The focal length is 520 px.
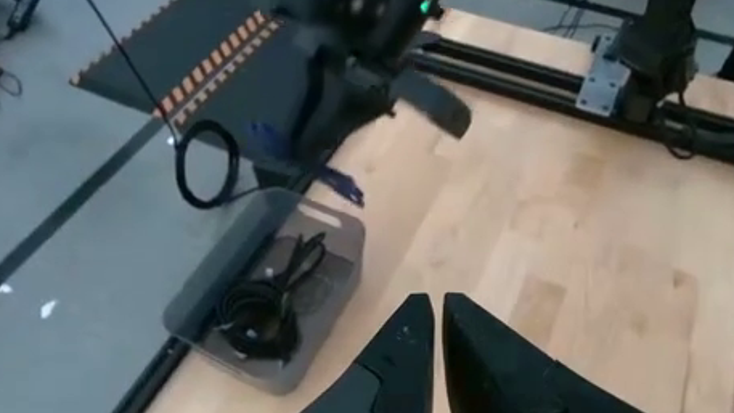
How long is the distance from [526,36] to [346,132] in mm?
622

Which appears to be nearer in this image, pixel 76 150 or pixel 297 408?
pixel 297 408

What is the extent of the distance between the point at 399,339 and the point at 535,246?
0.583 metres

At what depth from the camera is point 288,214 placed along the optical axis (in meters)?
0.611

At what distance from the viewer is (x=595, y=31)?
227.6cm

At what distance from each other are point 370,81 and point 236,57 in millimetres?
2053

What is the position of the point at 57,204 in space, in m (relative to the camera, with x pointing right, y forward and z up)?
(-1.054, 1.815, 0.004)

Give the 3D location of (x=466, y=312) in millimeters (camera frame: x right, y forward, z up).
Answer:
(18, 90, -19)

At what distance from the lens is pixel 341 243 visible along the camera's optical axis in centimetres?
59.1

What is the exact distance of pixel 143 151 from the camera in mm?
1944

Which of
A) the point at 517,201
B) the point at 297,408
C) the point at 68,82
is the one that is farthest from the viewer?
the point at 68,82

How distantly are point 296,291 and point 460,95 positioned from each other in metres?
0.400

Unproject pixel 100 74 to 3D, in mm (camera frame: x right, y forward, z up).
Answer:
(-1105, 2224, 546)

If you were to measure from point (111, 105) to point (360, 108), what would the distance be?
2049 mm

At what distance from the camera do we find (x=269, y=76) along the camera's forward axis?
7.044ft

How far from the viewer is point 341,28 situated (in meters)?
0.315

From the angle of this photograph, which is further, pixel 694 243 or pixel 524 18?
pixel 524 18

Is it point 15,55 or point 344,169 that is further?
point 15,55

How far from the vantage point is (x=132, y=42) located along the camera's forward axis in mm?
2334

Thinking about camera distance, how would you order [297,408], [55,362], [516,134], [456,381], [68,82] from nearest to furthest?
[456,381], [297,408], [516,134], [55,362], [68,82]

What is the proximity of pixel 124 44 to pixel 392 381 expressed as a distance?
2.600m

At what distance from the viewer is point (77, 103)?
212.1 cm

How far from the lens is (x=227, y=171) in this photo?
5.966ft
